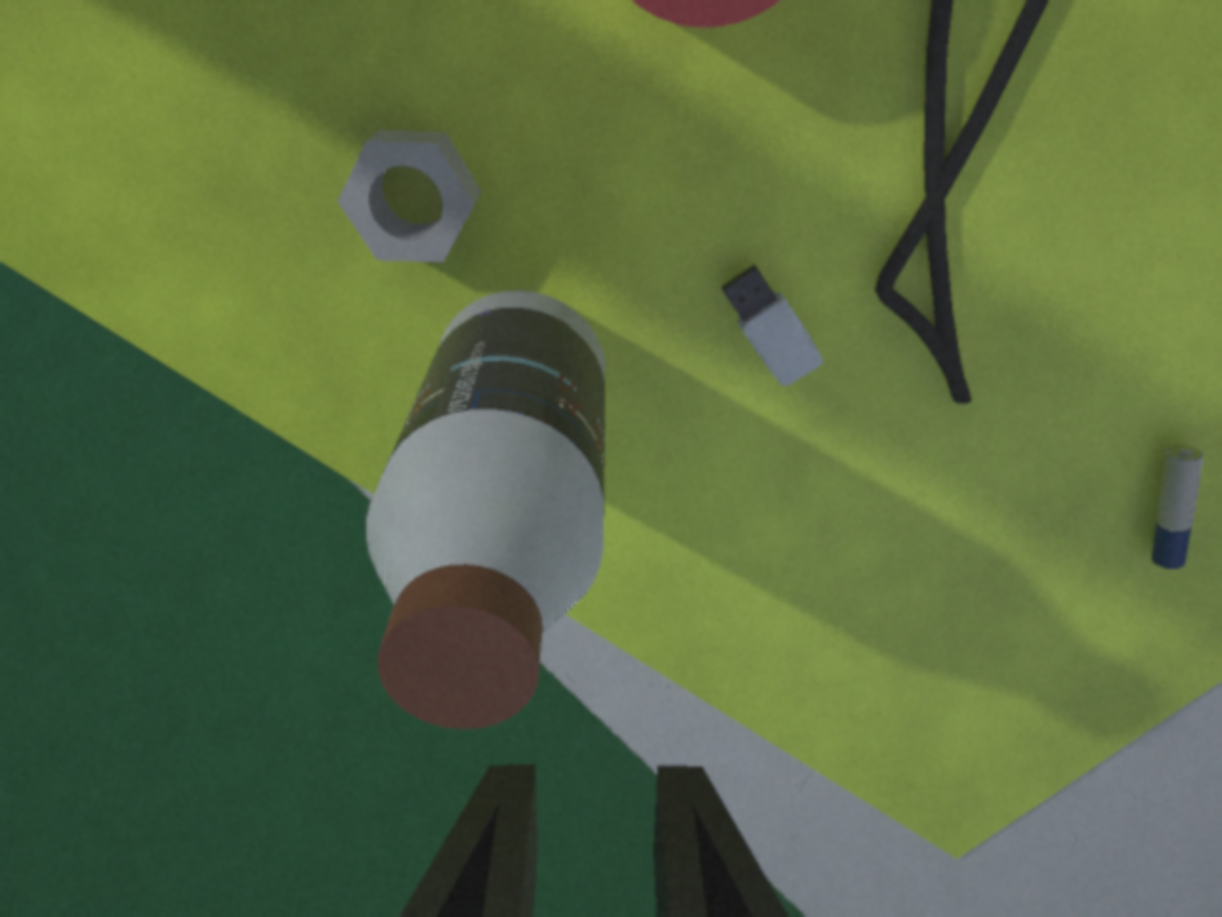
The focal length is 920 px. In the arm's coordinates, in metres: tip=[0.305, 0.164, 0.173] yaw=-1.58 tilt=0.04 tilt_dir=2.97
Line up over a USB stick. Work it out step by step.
USB stick: pixel (772, 327)
Spot straight below the gripper: (605, 225)
Offset right in the image: about 0.050 m
Offset up in the image: about -0.028 m
Image right, in the arm's axes = (cos(yaw), sin(yaw)) = (cos(-1.58), sin(-1.58)) = (-0.009, -1.000)
Image up, in the arm's axes = (-sin(yaw), cos(yaw)) = (1.000, -0.009)
Move = offset right * image right + offset up * image up = 0.050 * (-0.009, -1.000) + (-0.028) * (1.000, -0.009) = (-0.028, -0.050) m
Target = tip + move = (0.305, 0.164) + (-0.028, -0.050) = (0.277, 0.114) m
Length of the move = sqrt((-0.028)^2 + (-0.050)^2) = 0.057 m
Already lined up (within 0.02 m)? 0.057 >= 0.02, so no
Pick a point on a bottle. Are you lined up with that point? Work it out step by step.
Bottle: pixel (491, 509)
Spot straight below the gripper: (605, 225)
Offset right in the image: about -0.023 m
Offset up in the image: about -0.029 m
Image right, in the arm's axes = (cos(yaw), sin(yaw)) = (cos(-1.58), sin(-1.58)) = (-0.009, -1.000)
Image up, in the arm's axes = (-sin(yaw), cos(yaw)) = (1.000, -0.009)
Move = offset right * image right + offset up * image up = -0.023 * (-0.009, -1.000) + (-0.029) * (1.000, -0.009) = (-0.029, 0.023) m
Target = tip + move = (0.305, 0.164) + (-0.029, 0.023) = (0.276, 0.187) m
Length of the move = sqrt((-0.029)^2 + 0.023^2) = 0.037 m
Lined up (within 0.02 m)? 0.037 >= 0.02, so no
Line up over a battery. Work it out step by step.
Battery: pixel (1177, 507)
Spot straight below the gripper: (605, 225)
Offset right in the image: about 0.192 m
Offset up in the image: about -0.089 m
Image right, in the arm's axes = (cos(yaw), sin(yaw)) = (cos(-1.58), sin(-1.58)) = (-0.009, -1.000)
Image up, in the arm's axes = (-sin(yaw), cos(yaw)) = (1.000, -0.009)
Move = offset right * image right + offset up * image up = 0.192 * (-0.009, -1.000) + (-0.089) * (1.000, -0.009) = (-0.091, -0.191) m
Target = tip + move = (0.305, 0.164) + (-0.091, -0.191) = (0.214, -0.027) m
Length of the move = sqrt((-0.091)^2 + (-0.191)^2) = 0.212 m
Already lined up (within 0.02 m)? 0.212 >= 0.02, so no
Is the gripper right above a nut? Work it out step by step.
Nut: pixel (380, 216)
Spot straight below the gripper: (605, 225)
Offset right in the image: about -0.063 m
Offset up in the image: about 0.004 m
Image right, in the arm's axes = (cos(yaw), sin(yaw)) = (cos(-1.58), sin(-1.58)) = (-0.009, -1.000)
Image up, in the arm's axes = (-sin(yaw), cos(yaw)) = (1.000, -0.009)
Move = offset right * image right + offset up * image up = -0.063 * (-0.009, -1.000) + 0.004 * (1.000, -0.009) = (0.005, 0.063) m
Target = tip + move = (0.305, 0.164) + (0.005, 0.063) = (0.310, 0.227) m
Length of the move = sqrt(0.005^2 + 0.063^2) = 0.063 m
Lined up (within 0.02 m)? 0.063 >= 0.02, so no
